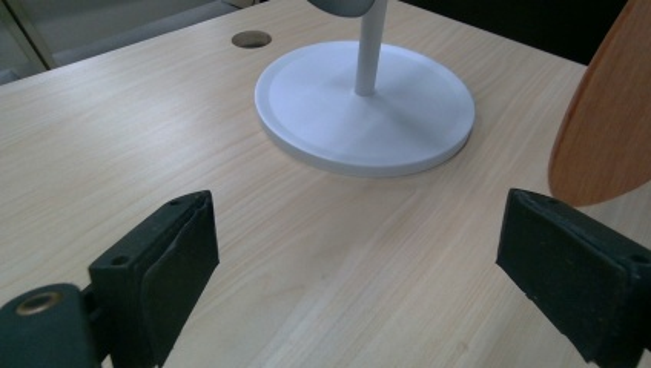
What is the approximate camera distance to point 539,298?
81 mm

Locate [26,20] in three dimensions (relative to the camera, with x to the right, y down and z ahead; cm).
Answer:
(-93.6, -51.3, 104.2)

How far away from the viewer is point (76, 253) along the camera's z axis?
0.206 m

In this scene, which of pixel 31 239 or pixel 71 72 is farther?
pixel 71 72

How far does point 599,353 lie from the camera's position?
0.065 meters

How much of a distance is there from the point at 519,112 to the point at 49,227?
1.300 feet

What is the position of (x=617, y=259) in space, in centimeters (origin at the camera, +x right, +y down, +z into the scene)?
(5.5, 1.4, 6.2)

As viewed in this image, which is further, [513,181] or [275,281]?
[513,181]

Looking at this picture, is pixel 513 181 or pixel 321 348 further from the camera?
pixel 513 181

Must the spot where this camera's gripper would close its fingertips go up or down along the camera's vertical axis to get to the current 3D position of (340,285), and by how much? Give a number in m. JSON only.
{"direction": "down", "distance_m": 0.054}

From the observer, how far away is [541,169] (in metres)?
0.270

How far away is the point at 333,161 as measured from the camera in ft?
0.829

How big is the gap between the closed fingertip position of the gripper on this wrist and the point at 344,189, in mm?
135

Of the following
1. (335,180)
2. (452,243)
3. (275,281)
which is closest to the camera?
(275,281)

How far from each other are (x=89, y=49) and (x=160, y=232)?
1510 mm

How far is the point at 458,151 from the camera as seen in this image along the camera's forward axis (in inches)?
11.02

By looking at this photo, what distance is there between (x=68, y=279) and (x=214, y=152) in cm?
12.7

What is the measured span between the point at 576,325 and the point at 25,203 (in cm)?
30.8

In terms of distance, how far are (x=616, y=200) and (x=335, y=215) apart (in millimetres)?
214

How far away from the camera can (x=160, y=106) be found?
309 millimetres

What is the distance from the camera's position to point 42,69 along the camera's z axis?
111.9 cm

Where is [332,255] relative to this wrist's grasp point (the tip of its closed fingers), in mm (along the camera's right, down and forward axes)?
(-5, 39, 98)

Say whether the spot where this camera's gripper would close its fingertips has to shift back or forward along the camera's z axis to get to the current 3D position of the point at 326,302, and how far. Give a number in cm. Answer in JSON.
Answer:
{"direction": "forward", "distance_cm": 7.8}

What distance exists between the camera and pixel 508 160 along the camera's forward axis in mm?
275

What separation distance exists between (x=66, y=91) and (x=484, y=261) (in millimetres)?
395

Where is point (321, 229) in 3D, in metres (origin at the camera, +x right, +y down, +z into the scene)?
(-0.002, 0.031, 0.223)

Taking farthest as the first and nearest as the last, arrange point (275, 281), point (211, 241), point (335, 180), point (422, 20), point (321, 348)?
point (422, 20), point (335, 180), point (275, 281), point (321, 348), point (211, 241)
